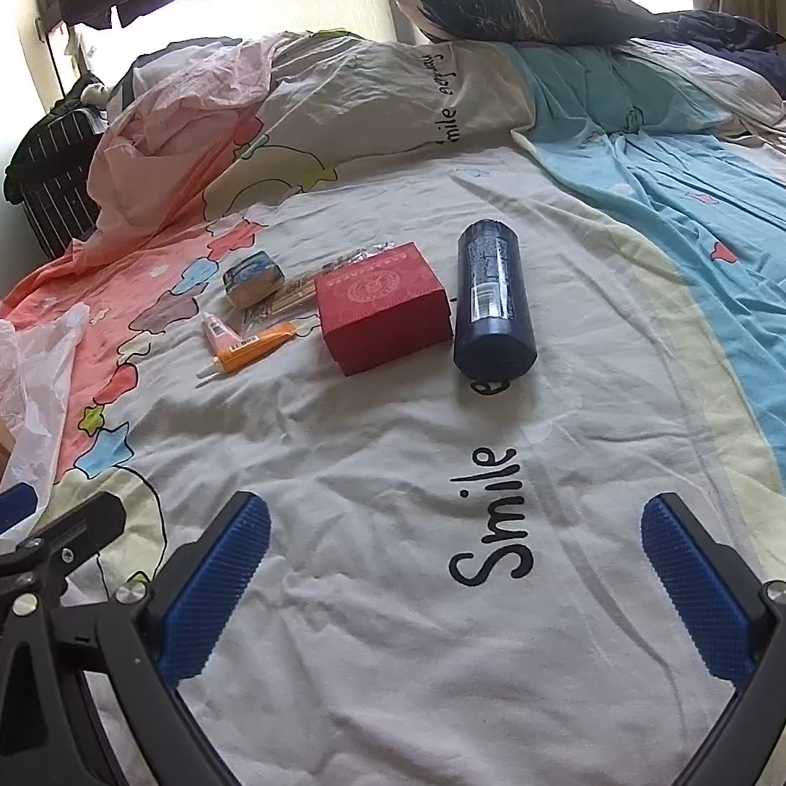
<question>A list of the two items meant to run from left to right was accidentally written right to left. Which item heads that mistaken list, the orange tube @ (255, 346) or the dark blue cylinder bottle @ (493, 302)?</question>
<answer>the dark blue cylinder bottle</answer>
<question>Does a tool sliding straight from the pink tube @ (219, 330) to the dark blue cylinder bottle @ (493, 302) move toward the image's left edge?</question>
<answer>no</answer>
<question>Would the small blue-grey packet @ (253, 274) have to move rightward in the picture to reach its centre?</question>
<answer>yes</answer>
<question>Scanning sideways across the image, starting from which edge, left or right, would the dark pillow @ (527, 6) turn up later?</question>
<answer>left</answer>
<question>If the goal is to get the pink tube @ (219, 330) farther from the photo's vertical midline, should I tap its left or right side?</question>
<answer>right</answer>
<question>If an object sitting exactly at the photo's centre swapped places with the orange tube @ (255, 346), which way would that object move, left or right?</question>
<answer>left</answer>
